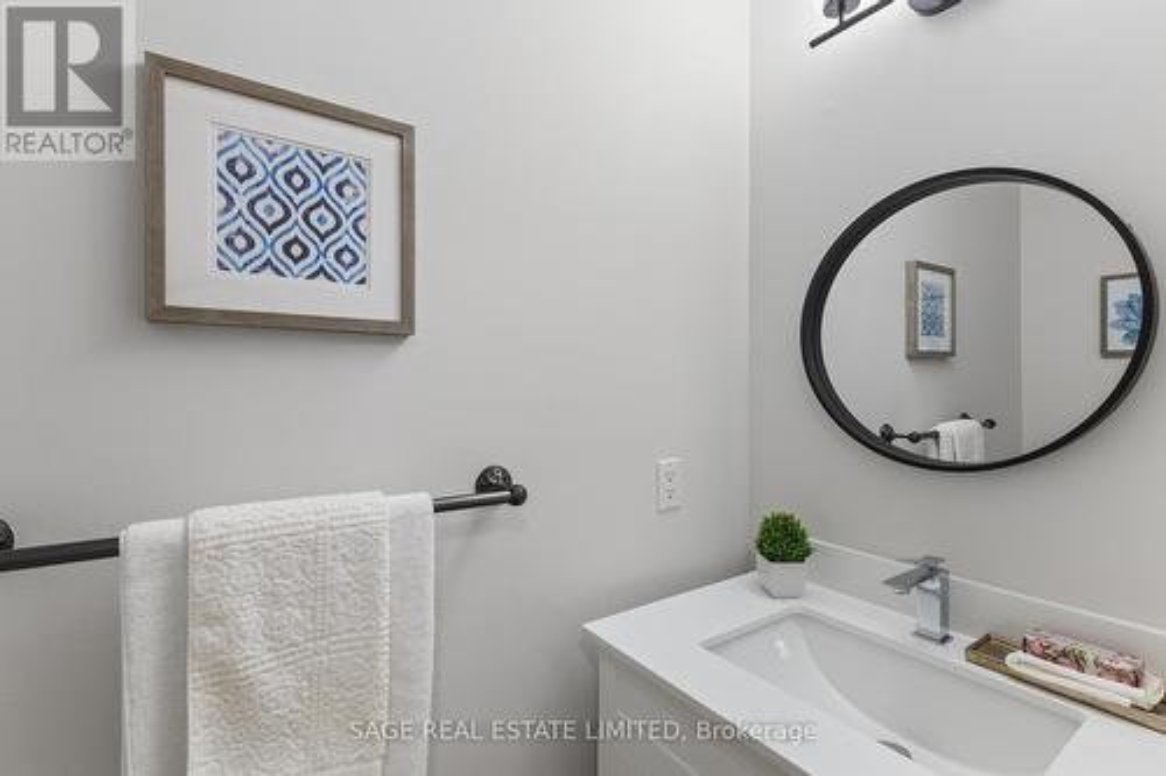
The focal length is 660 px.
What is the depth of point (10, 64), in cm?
83.2
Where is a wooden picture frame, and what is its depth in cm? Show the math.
Position in the image: (285, 231)
Opposite edges: (145, 124), (413, 297)
Apparent size = √((413 − 145)² + (297 − 124)²) = 319 px
Actual size ≈ 45.8 cm
Depth = focal length × actual size / apparent size = 660 × 45.8 / 319 = 94.8 cm
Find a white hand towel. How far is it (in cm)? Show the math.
Position in the image: (288, 637)
Opposite edges: (274, 772), (304, 499)
Apparent size = √((304 − 274)² + (772 − 499)²) = 275 px
Actual size ≈ 35.6 cm
Depth = focal length × actual size / apparent size = 660 × 35.6 / 275 = 85.4 cm
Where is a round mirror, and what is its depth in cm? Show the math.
Position in the image: (980, 318)
Opposite edges: (808, 364), (1153, 276)
Apparent size = √((1153 − 808)² + (364 − 276)²) = 356 px
Actual size ≈ 63.3 cm
Depth = focal length × actual size / apparent size = 660 × 63.3 / 356 = 117.4 cm
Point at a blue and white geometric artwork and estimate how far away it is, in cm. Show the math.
Position in the image: (290, 210)
Opposite edges: (215, 161), (367, 259)
Apparent size = √((367 − 215)² + (259 − 161)²) = 181 px
Actual size ≈ 26.1 cm
Depth = focal length × actual size / apparent size = 660 × 26.1 / 181 = 95.2 cm
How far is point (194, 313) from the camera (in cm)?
88.6
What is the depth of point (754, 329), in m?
1.540
